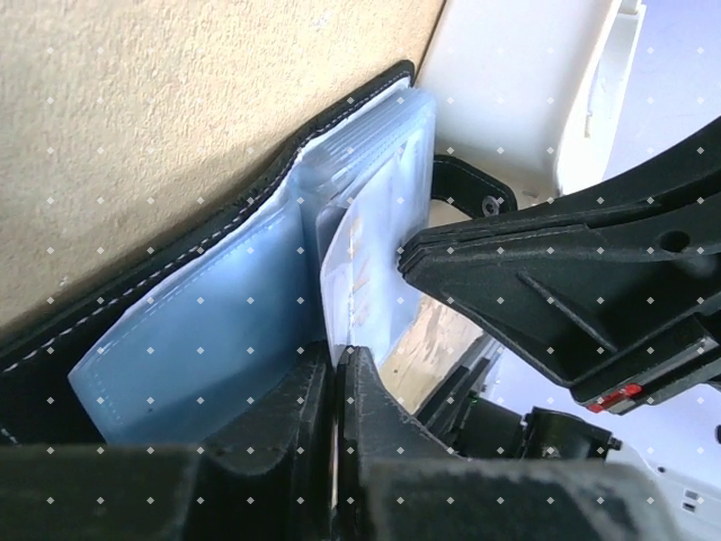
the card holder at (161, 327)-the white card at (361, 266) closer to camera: the card holder
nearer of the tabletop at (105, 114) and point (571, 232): the tabletop at (105, 114)
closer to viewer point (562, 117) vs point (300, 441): point (300, 441)
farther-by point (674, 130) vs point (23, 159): 20.7 inches
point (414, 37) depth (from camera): 6.7 inches
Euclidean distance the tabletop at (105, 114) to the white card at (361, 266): 3.2 inches
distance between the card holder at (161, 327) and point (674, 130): 27.1 inches
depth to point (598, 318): 6.8 inches
